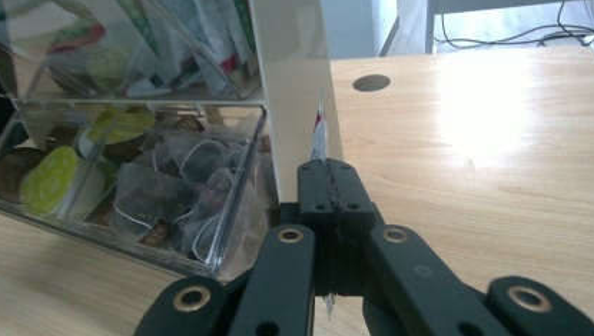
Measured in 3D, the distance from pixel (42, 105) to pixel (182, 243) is 21.6 centimetres.
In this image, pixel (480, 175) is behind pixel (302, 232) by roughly 18.8 centimetres.
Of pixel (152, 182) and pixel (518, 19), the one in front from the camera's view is pixel (152, 182).
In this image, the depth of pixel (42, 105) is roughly 28.0 centimetres.
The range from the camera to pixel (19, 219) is 22.3 centimetres.
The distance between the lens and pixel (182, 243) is 18.3 centimetres.
